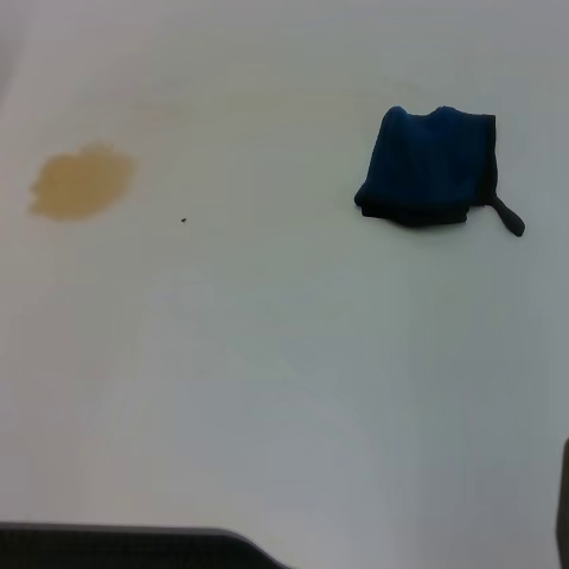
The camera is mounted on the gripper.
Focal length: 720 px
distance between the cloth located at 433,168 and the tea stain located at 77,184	297mm
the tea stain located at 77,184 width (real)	82mm
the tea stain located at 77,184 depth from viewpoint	608mm
